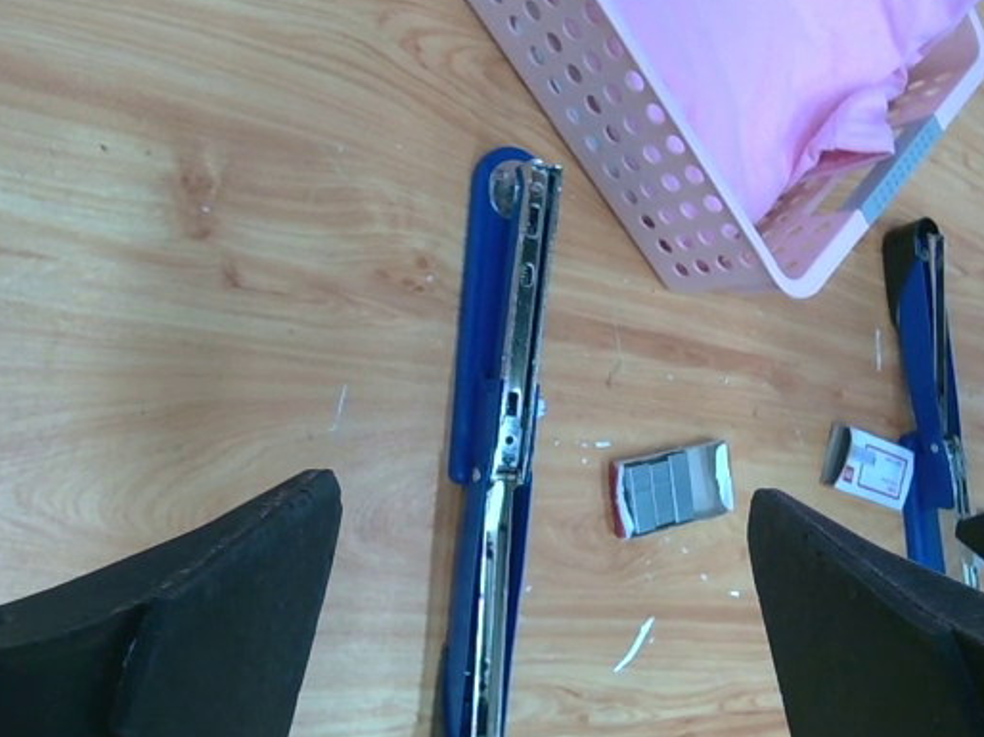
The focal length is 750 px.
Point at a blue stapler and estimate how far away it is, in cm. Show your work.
Position in the image: (517, 188)
Endpoints: (450, 476), (530, 484)
Size in the image = √((530 - 450)² + (484 - 476)²) = 80 px
Actual size ≈ 3.6 cm
Distance from the camera = focal length × actual size / size in the image = 750 × 3.6 / 80 = 33.8 cm
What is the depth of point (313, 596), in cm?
13.6
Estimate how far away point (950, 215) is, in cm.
51.5
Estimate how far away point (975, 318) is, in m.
0.533
